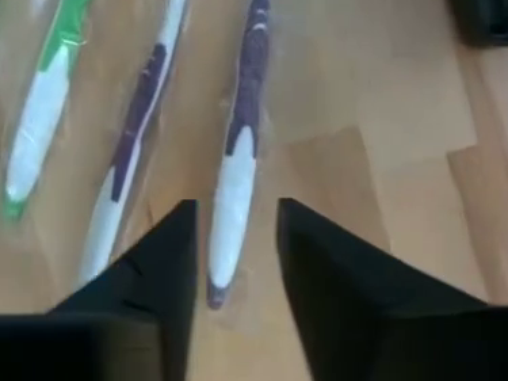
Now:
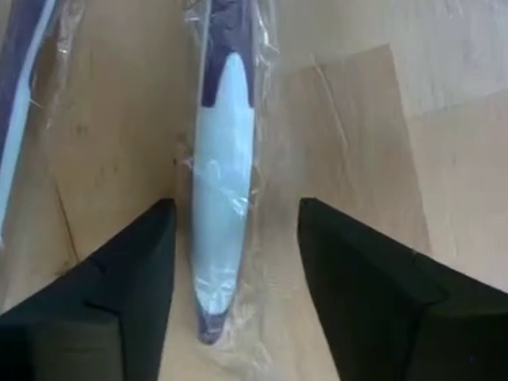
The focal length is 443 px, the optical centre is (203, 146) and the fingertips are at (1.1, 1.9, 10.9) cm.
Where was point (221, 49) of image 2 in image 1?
[239, 123]
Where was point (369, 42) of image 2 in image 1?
[344, 124]
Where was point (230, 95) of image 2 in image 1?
[242, 150]
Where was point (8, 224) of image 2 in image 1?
[122, 225]
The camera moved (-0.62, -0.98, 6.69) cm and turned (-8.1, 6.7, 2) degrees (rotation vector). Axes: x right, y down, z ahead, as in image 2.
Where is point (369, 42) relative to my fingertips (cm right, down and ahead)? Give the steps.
Same point in image 1: (344, 124)
Lens distortion: small
With the camera's turn undone = (344, 124) rotated by (8.1, -6.7, -2) degrees = (289, 58)
Disparity in x = 289 - 369 = -80 px
Pixels from centre = 289 - 203 = 86 px
Depth = (focal length * move right - pixels from centre * move ahead) / disparity = (443 * (-0.62) - 86 * 6.69) / (-80) = (-274.66 - 575.34) / (-80) = -850 / (-80) = 10.6 cm
Right of the camera = (x - centre x) * depth / focal length = (369 - 203) * 10.6 / 443 = 4.0 cm
Down from the camera = (y - centre y) * depth / focal length = (42 - 146) * 10.6 / 443 = -2.5 cm
From the fingertips = (right, down, depth) - fingertips = (4.0, -2.5, 10.6) - (1.1, 1.9, 10.9) = (2.9, -4.4, -0.3) cm
If I closed now, would that point be between the fingertips? no
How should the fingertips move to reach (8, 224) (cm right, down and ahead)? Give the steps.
Same point in image 1: (122, 225)
Lens distortion: small
With the camera's turn undone = (122, 225) rotated by (8.1, -6.7, -2) degrees = (70, 167)
Disparity in x = 70 - 8 = 62 px
Pixels from centre = 70 - 203 = -133 px
Depth = (focal length * move right - pixels from centre * move ahead) / disparity = (443 * (-0.62) - (-133) * 6.69) / 62 = (-274.66 - (-889.77)) / 62 = 615.11 / 62 = 9.9 cm
Right of the camera = (x - centre x) * depth / focal length = (8 - 203) * 9.9 / 443 = -4.4 cm
Down from the camera = (y - centre y) * depth / focal length = (224 - 146) * 9.9 / 443 = 1.7 cm
From the fingertips = (right, down, depth) - fingertips = (-4.4, 1.7, 9.9) - (1.1, 1.9, 10.9) = (-5.5, -0.2, -1.0) cm
If I closed now, would that point be between the fingertips? no
